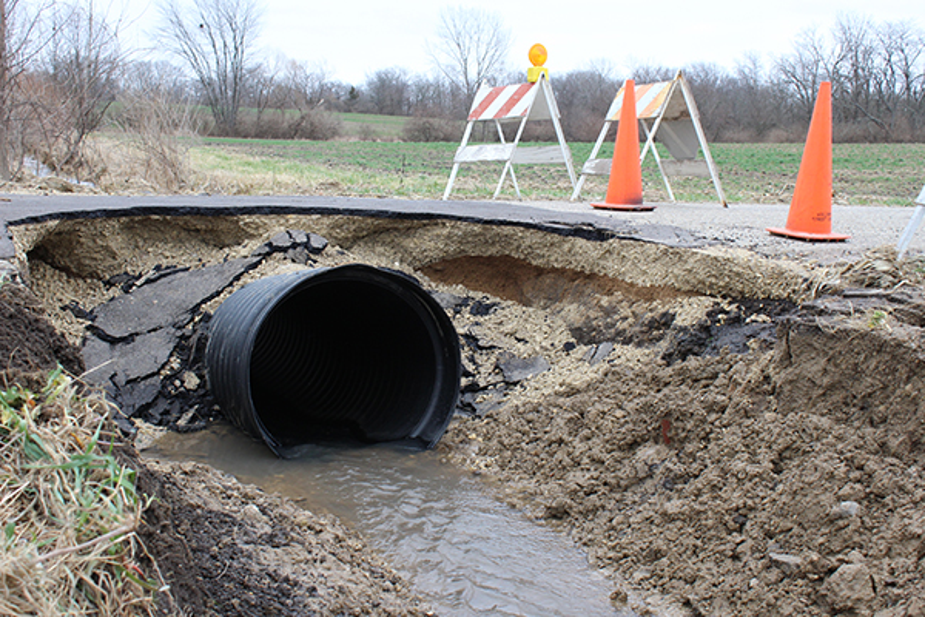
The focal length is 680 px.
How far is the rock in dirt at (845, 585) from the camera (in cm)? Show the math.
Endpoints: (821, 589), (873, 589)
True size ≈ 17.1 cm
Size in pixels = 873 - 821 = 52 px
Distance from the camera = focal length · true size / size in pixels = 680 · 17.1 / 52 = 223.6 cm
